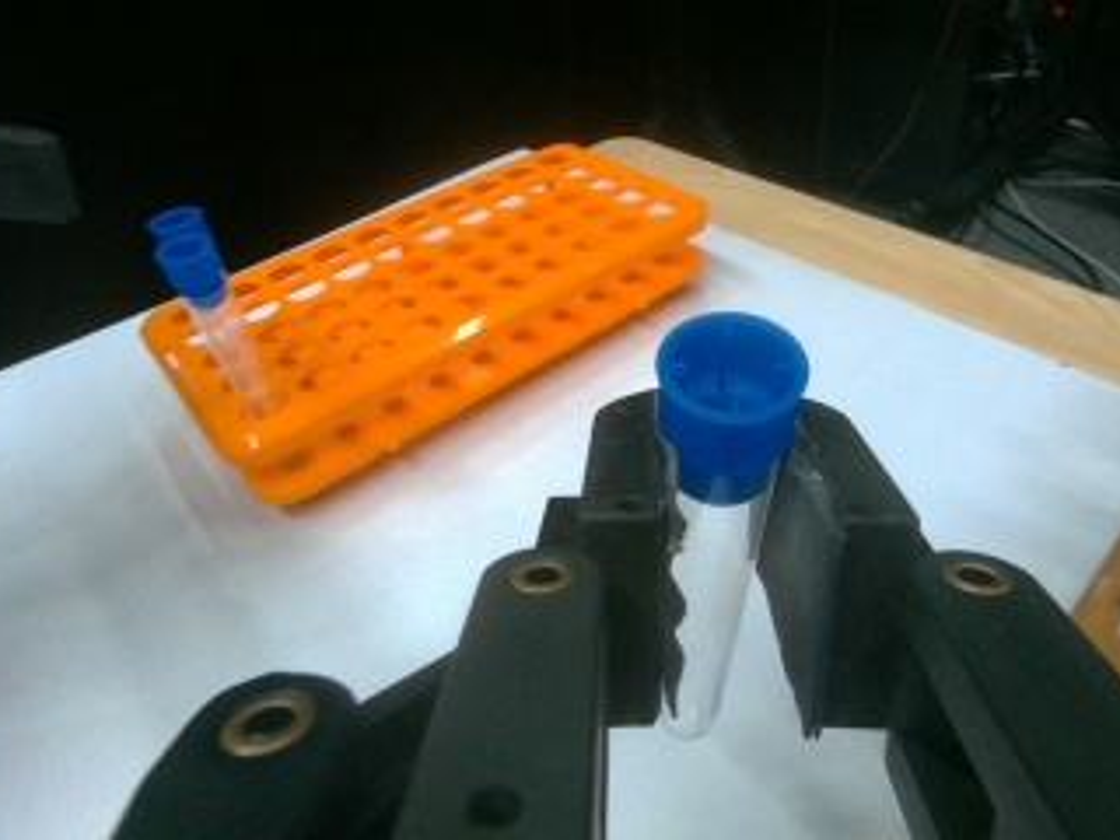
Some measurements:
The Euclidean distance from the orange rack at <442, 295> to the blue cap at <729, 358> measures 27.6 centimeters.
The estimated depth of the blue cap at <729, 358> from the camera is 7.3 centimeters.
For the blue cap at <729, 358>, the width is 1.2 centimeters.
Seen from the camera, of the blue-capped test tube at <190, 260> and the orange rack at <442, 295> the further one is the orange rack.
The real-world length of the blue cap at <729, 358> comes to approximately 1.9 centimeters.
